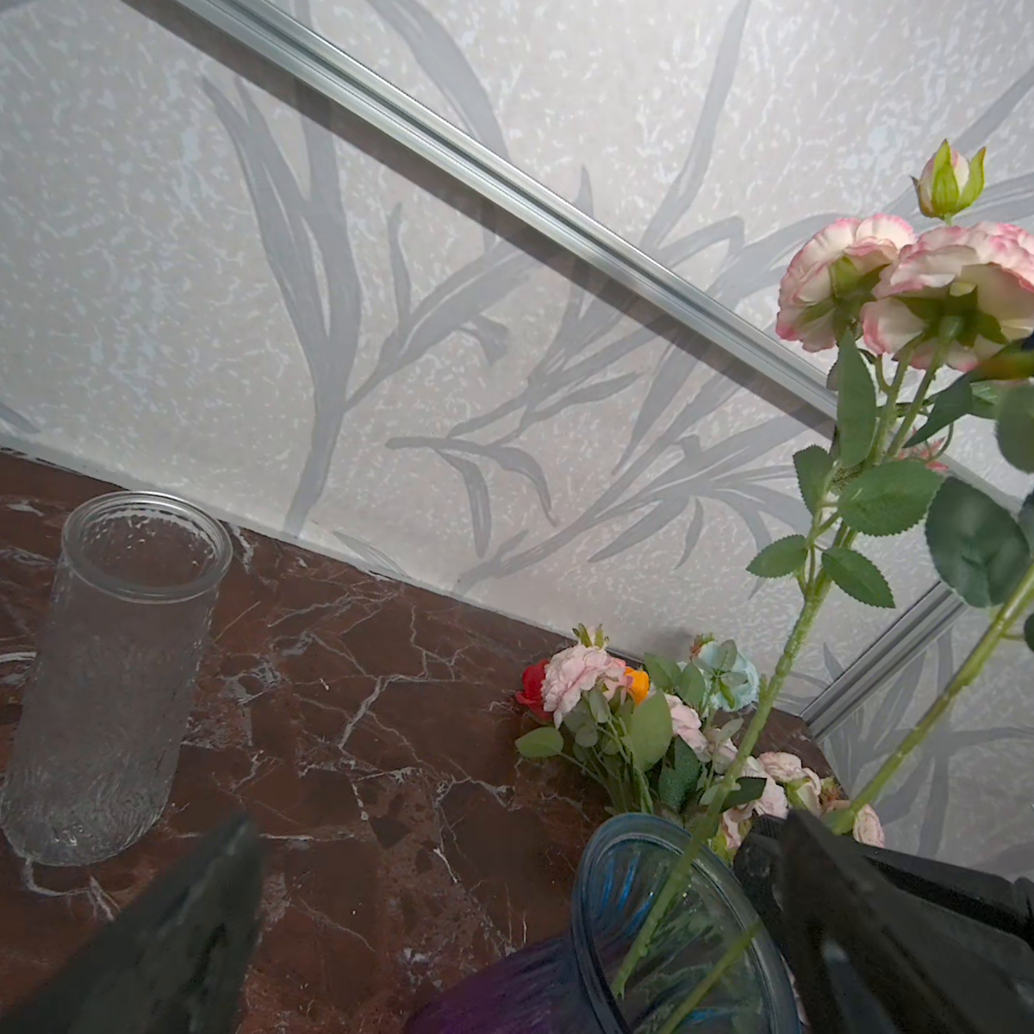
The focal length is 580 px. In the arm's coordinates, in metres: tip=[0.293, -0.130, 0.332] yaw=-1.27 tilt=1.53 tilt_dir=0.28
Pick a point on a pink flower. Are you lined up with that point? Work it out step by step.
Pink flower: at (971, 285)
Spot straight below the gripper: below the image
Gap right in the image: about 0.150 m
Gap up in the image: about 0.210 m
Image right, in the arm's axes = (cos(yaw), sin(yaw)) = (cos(-1.27), sin(-1.27)) = (0.296, -0.955)
Image up, in the arm's axes = (-sin(yaw), cos(yaw)) = (0.955, 0.296)
Move = gap right * image right + gap up * image up = 0.150 * (0.296, -0.955) + 0.210 * (0.955, 0.296) = (0.245, -0.081) m
Target = tip + move = (0.293, -0.130) + (0.245, -0.081) = (0.538, -0.211) m
Length of the move = sqrt(0.245^2 + (-0.081)^2) = 0.258 m
Lined up (within 0.02 m)? 0.258 >= 0.02, so no
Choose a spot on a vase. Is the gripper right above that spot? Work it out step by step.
Vase: at (144, 551)
Spot straight below the gripper: below the image
Gap right in the image: about -0.123 m
Gap up in the image: about 0.180 m
Image right, in the arm's axes = (cos(yaw), sin(yaw)) = (cos(-1.27), sin(-1.27)) = (0.296, -0.955)
Image up, in the arm's axes = (-sin(yaw), cos(yaw)) = (0.955, 0.296)
Move = gap right * image right + gap up * image up = -0.123 * (0.296, -0.955) + 0.180 * (0.955, 0.296) = (0.135, 0.171) m
Target = tip + move = (0.293, -0.130) + (0.135, 0.171) = (0.428, 0.041) m
Length of the move = sqrt(0.135^2 + 0.171^2) = 0.218 m
Lined up (within 0.02 m)? 0.218 >= 0.02, so no
